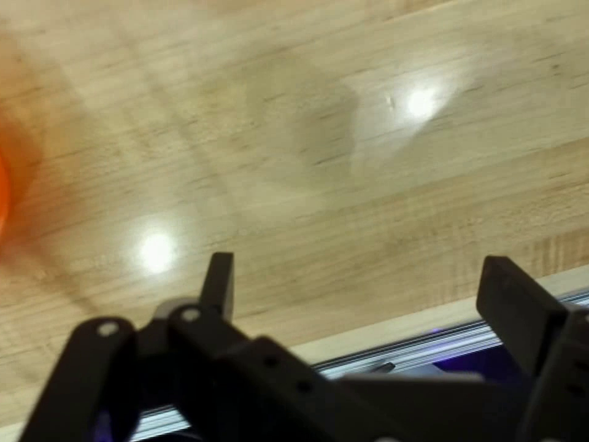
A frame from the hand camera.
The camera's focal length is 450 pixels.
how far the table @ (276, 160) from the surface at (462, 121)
Roughly 9 cm
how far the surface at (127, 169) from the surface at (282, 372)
Roughly 14 cm
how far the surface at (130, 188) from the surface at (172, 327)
Roughly 11 cm
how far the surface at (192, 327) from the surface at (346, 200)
Roughly 13 cm
